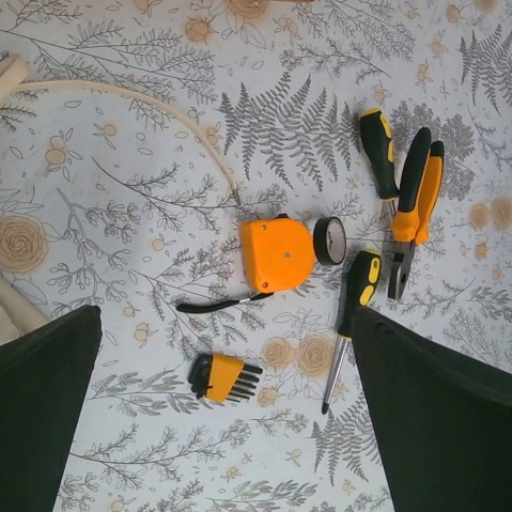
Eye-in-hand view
### Which of the pliers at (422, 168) or the screwdriver at (361, 280) is nearest the gripper's fingertips?
Options: the pliers | the screwdriver
the screwdriver

